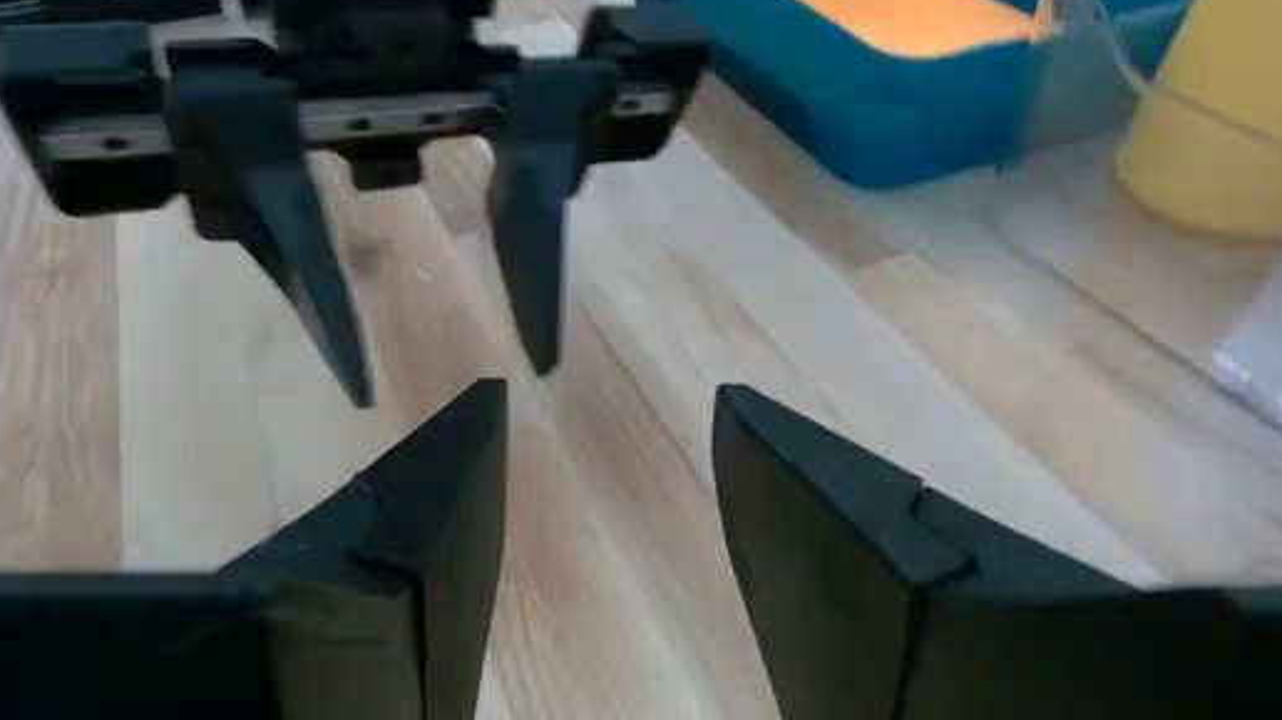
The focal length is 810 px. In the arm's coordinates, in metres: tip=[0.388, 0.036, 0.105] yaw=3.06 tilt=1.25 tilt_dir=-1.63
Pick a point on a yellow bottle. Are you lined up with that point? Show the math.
Yellow bottle: pixel (1228, 177)
Where the gripper would land, going straight down: below the image
Error right in the image ≈ 0.248 m
Error up in the image ≈ 0.191 m
Image right, in the arm's axes = (cos(yaw), sin(yaw)) = (cos(3.06), sin(3.06)) = (-0.997, 0.082)
Image up, in the arm's axes = (-sin(yaw), cos(yaw)) = (-0.082, -0.997)
Move = error right × image right + error up × image up = 0.248 × (-0.997, 0.082) + 0.191 × (-0.082, -0.997) = (-0.263, -0.170) m
New position = tip + move = (0.388, 0.036) + (-0.263, -0.170) = (0.125, -0.134) m
Distance to move = √((-0.263)² + (-0.170)²) = 0.313 m
Lined up (within 0.02 m)? 0.313 ≥ 0.02, so no
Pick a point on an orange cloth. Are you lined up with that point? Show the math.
Orange cloth: pixel (910, 11)
Where the gripper would land, going straight down: below the image
Error right in the image ≈ 0.182 m
Error up in the image ≈ 0.351 m
Image right, in the arm's axes = (cos(yaw), sin(yaw)) = (cos(3.06), sin(3.06)) = (-0.997, 0.082)
Image up, in the arm's axes = (-sin(yaw), cos(yaw)) = (-0.082, -0.997)
Move = error right × image right + error up × image up = 0.182 × (-0.997, 0.082) + 0.351 × (-0.082, -0.997) = (-0.210, -0.335) m
New position = tip + move = (0.388, 0.036) + (-0.210, -0.335) = (0.178, -0.299) m
Distance to move = √((-0.210)² + (-0.335)²) = 0.395 m
Lined up (within 0.02 m)? 0.395 ≥ 0.02, so no
